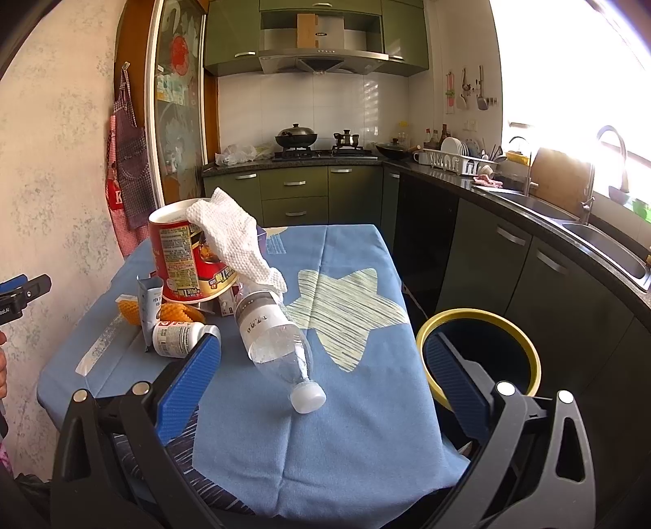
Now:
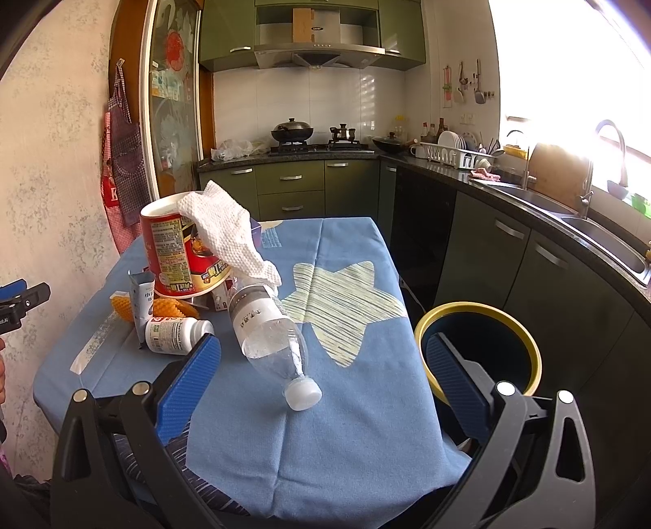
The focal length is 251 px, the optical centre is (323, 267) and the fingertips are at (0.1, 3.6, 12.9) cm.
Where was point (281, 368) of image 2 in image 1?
[287, 372]
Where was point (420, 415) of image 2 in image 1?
[421, 419]
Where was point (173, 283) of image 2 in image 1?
[181, 288]
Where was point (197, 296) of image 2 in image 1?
[204, 302]
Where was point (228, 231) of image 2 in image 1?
[235, 238]
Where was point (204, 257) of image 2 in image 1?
[211, 263]
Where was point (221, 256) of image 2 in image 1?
[228, 262]
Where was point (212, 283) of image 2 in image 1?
[219, 288]
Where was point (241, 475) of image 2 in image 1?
[247, 475]
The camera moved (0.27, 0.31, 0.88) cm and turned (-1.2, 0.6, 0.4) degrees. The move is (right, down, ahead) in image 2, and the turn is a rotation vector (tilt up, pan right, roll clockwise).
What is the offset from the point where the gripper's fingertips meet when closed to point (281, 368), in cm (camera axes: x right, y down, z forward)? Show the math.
Match in image 1: (287, 372)
Lens distortion: small
With the camera's turn undone = (287, 372) rotated by (1.2, -0.6, -0.4) degrees = (285, 366)
Parallax in x = 285 - 281 = 4 px, too small to triangulate
Estimated depth ≈ 24.2 cm
Right of the camera ≈ -4.3 cm
Down from the camera ≈ 10.5 cm
From the fingertips = (right, down, depth) - fingertips = (-4.3, 10.5, 24.2) - (0.1, 3.6, 12.9) = (-4.4, 6.9, 11.3) cm
Between the fingers? no
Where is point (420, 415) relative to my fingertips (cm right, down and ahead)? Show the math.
Match in image 1: (421, 419)
Lens distortion: too large to triangulate
Estimated depth ≈ 20.0 cm
Right of the camera ≈ 9.6 cm
Down from the camera ≈ 14.6 cm
From the fingertips = (right, down, depth) - fingertips = (9.6, 14.6, 20.0) - (0.1, 3.6, 12.9) = (9.5, 11.0, 7.1) cm
Between the fingers? no
